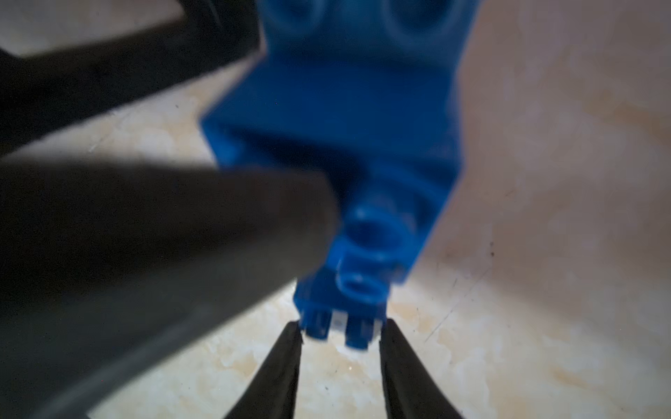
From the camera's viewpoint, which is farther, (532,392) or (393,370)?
(532,392)

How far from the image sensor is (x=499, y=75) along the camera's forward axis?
0.407 feet

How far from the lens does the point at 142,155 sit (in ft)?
0.556

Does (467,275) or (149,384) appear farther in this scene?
(149,384)

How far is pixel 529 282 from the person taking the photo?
133 millimetres

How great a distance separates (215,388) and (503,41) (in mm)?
285

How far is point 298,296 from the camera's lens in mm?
90

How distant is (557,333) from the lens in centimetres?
13.3

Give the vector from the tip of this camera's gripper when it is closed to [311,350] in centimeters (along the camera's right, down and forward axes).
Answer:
(-1.9, 4.3, 6.8)

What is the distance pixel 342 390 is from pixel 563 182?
18.0 cm

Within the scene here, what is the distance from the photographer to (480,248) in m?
0.136

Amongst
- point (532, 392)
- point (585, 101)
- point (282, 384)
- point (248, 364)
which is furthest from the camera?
point (248, 364)

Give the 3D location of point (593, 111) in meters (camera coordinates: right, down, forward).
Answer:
(0.129, -0.045, 0.118)

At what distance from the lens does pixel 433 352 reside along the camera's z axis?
0.148m

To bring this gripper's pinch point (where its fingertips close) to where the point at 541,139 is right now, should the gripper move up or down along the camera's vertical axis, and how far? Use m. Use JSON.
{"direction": "up", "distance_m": 0.084}

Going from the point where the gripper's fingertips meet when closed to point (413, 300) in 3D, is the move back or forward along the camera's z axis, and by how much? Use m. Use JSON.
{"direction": "forward", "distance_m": 0.051}

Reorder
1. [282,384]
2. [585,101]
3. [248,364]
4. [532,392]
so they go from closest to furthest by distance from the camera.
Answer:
[282,384]
[585,101]
[532,392]
[248,364]

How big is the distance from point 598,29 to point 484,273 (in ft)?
0.415

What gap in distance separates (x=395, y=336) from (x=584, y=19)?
0.166 m

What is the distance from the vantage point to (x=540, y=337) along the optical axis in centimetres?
13.5

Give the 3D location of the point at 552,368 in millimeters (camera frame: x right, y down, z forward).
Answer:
(124, 88, 136)

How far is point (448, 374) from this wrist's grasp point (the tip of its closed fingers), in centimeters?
9.9

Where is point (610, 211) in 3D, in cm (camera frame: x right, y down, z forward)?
(14.2, 0.3, 12.2)

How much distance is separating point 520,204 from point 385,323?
0.101 meters

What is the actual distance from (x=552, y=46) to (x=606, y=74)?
0.093 ft

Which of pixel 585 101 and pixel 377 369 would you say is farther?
pixel 377 369

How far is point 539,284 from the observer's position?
0.434 feet
